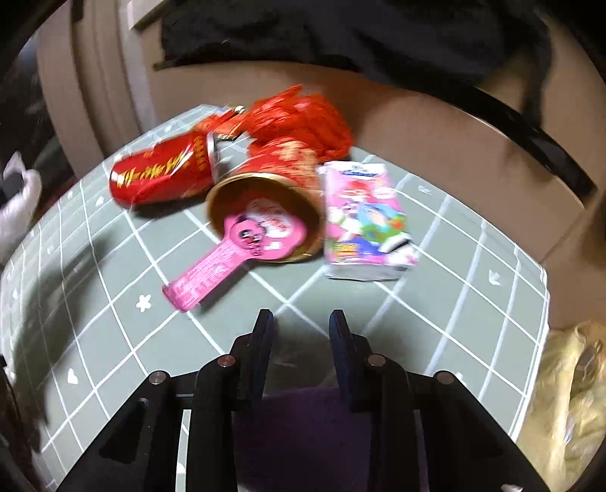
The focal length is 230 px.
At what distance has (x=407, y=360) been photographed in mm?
120

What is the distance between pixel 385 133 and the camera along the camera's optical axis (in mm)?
219

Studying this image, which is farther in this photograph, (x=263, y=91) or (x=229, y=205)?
(x=263, y=91)

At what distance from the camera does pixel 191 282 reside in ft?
0.41

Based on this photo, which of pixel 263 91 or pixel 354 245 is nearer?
pixel 354 245

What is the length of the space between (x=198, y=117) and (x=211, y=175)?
0.816 feet

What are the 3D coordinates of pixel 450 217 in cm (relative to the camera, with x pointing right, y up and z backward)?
(14.1, 3.6, -18.7)

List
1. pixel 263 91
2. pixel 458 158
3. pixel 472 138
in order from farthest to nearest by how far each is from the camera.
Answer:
pixel 263 91 > pixel 458 158 > pixel 472 138

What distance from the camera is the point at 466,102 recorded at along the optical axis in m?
0.14

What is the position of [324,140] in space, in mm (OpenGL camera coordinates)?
(21, 109, -200)

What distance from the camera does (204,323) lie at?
0.13 metres

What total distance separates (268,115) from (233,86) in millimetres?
206

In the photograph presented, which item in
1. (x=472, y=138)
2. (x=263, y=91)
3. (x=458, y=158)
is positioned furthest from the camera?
(x=263, y=91)

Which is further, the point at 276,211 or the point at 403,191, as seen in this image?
the point at 403,191

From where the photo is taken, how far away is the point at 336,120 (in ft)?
0.64

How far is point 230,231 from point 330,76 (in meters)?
0.22

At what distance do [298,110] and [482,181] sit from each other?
19.5 cm

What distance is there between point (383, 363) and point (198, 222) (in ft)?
0.56

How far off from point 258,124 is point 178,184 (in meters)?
0.09

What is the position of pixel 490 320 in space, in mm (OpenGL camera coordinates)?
(145, -50, -130)

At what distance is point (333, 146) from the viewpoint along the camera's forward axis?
0.677 ft

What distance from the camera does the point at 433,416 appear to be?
5.0 centimetres

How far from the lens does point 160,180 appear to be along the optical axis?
157mm
